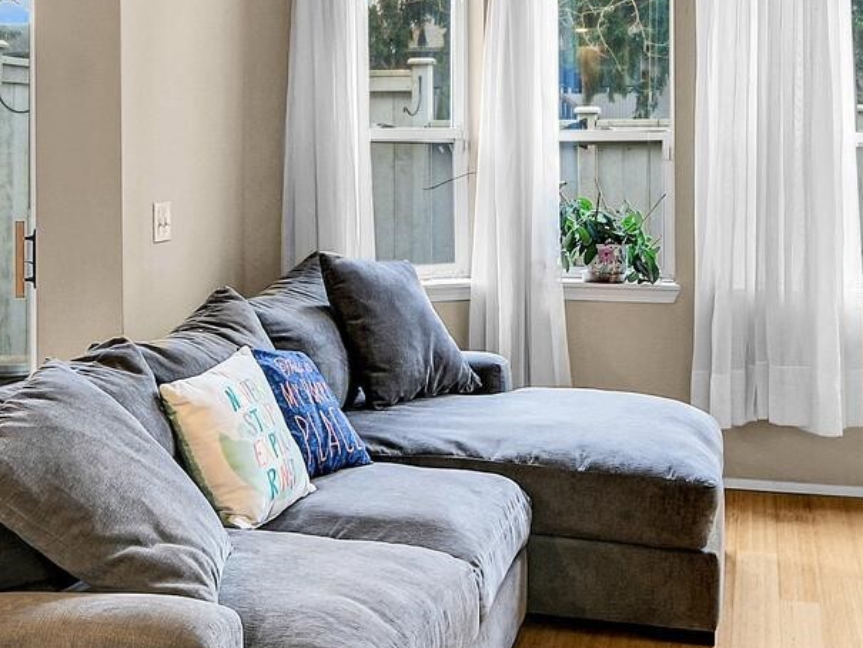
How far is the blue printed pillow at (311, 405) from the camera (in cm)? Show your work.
Edge pixels: (286, 350), (341, 469)
Physical size ≈ 33.9 cm
Size in pixels = √((341 − 286)² + (469 − 350)²) = 131 px
Focal length ≈ 1420 px
Distance from the camera = focal length × physical size / size in pixels = 1420 × 33.9 / 131 = 367.5 cm
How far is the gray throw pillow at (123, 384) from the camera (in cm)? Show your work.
Edge pixels: (74, 357), (178, 455)
Physical size ≈ 30.5 cm
Size in pixels = √((178 − 74)² + (455 − 357)²) = 143 px
Distance from the camera = focal length × physical size / size in pixels = 1420 × 30.5 / 143 = 302.9 cm
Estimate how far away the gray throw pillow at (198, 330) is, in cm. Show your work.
Edge pixels: (148, 360), (256, 312)
Physical size ≈ 29.8 cm
Size in pixels = √((256 − 148)² + (360 − 312)²) = 118 px
Distance from the camera = focal length × physical size / size in pixels = 1420 × 29.8 / 118 = 358.6 cm
